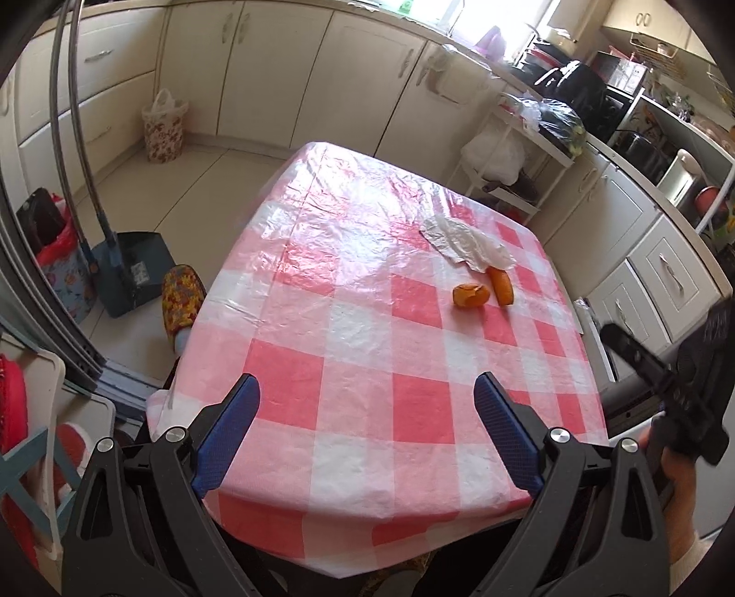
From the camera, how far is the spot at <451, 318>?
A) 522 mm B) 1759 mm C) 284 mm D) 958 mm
C

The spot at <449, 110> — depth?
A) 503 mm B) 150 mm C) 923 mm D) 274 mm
C

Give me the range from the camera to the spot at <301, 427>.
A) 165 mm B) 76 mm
A

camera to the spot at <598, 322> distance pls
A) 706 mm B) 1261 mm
A

